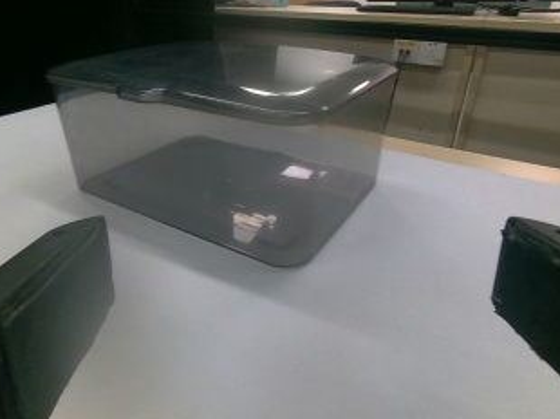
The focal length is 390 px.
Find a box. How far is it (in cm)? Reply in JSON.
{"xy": [223, 132], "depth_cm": 22.3}
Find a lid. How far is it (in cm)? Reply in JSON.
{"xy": [273, 83], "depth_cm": 23.4}
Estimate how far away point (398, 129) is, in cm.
150.5
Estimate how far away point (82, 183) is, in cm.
33.3
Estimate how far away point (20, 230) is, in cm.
28.4
